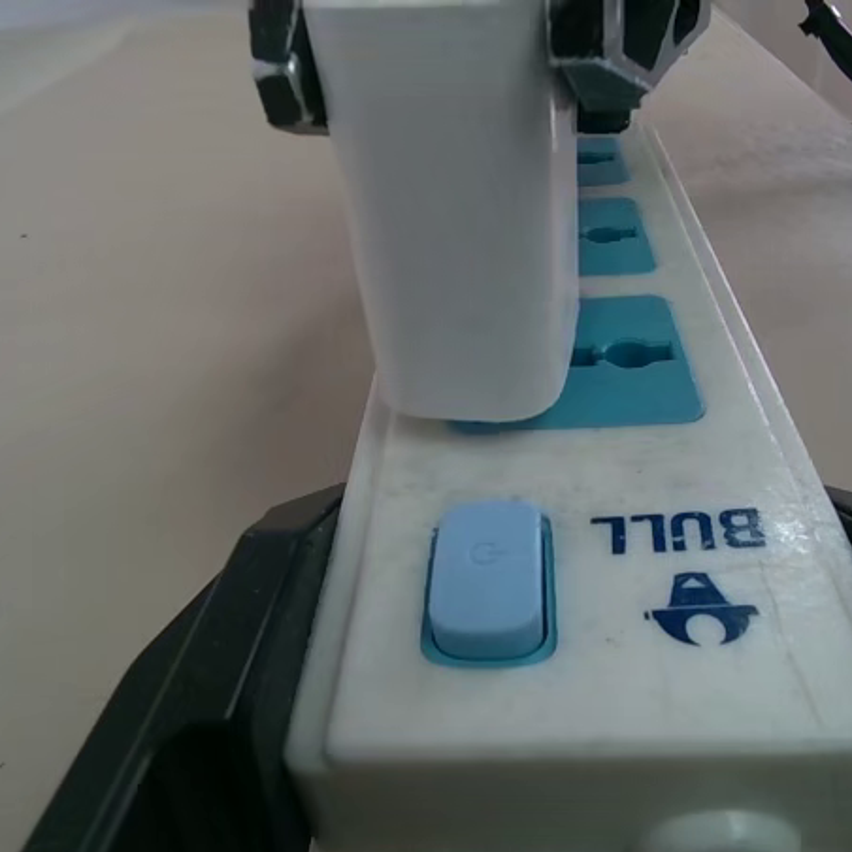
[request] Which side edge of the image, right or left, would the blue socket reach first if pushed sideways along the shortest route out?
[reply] Right.
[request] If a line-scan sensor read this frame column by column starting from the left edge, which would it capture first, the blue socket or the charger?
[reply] The charger.
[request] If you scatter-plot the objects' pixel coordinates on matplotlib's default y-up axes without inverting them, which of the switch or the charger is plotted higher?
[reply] The switch.
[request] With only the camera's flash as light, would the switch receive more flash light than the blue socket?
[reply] Yes.
